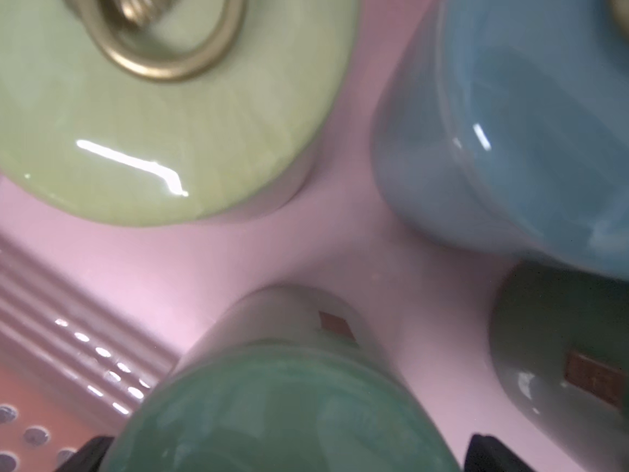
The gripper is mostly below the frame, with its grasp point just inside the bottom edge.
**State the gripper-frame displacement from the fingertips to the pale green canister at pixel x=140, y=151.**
Left by 2.6 cm; up by 7.4 cm; back by 0.2 cm

